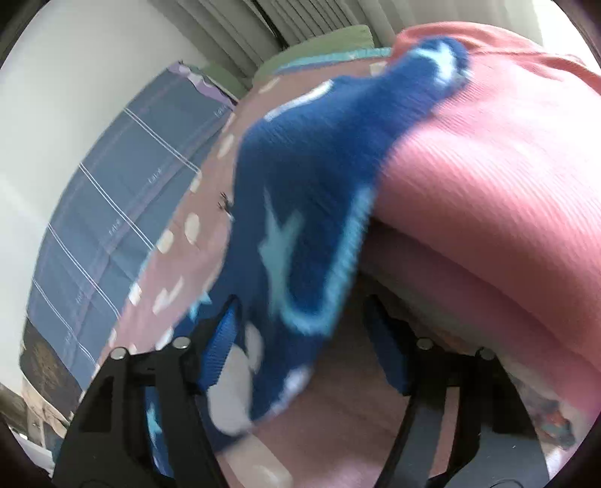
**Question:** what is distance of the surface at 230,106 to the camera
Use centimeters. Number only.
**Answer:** 81.6

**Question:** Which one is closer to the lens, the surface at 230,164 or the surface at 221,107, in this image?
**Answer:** surface at 230,164

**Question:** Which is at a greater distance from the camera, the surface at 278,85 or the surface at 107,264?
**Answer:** surface at 107,264

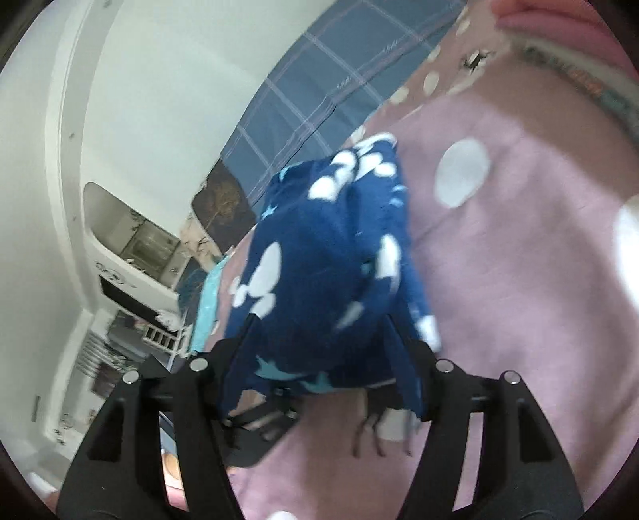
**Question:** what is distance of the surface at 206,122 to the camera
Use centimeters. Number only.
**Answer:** 123.9

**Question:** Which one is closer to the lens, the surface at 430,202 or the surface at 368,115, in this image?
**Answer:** surface at 430,202

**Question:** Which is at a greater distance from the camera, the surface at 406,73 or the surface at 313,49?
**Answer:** surface at 313,49

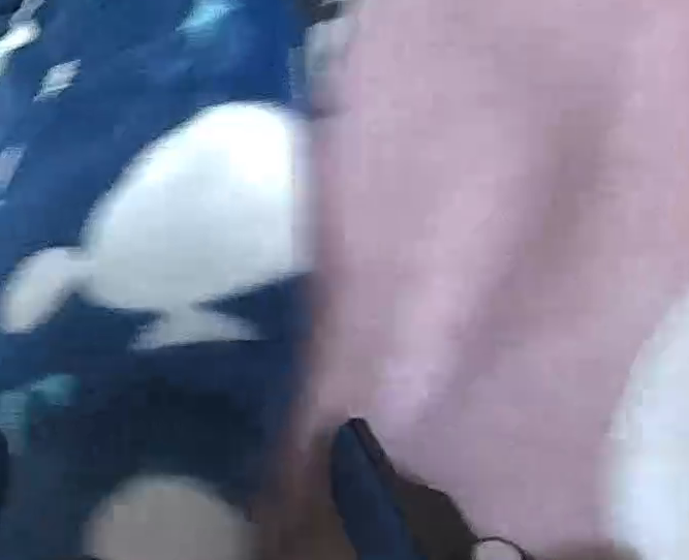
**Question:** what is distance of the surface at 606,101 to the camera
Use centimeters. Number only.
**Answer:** 12.6

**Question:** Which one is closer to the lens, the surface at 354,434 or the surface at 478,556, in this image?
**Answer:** surface at 478,556

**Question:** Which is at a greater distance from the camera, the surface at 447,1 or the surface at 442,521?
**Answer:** surface at 447,1

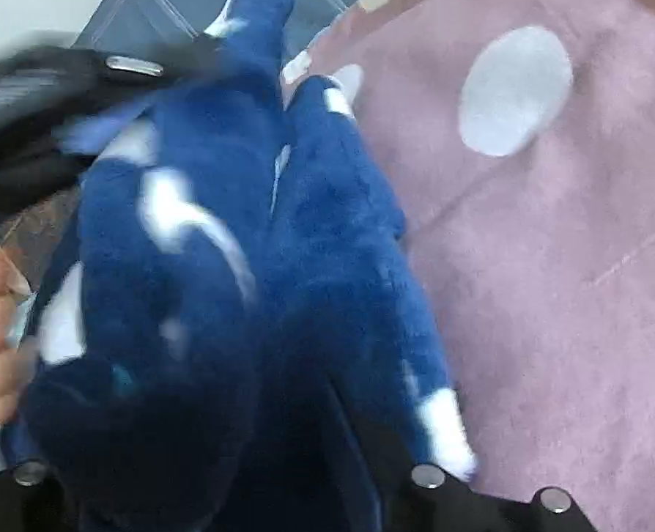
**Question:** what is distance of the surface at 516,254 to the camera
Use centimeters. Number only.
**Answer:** 15.2

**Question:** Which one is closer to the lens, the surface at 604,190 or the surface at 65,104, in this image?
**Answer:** surface at 65,104

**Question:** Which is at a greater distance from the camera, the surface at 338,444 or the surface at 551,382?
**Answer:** surface at 551,382

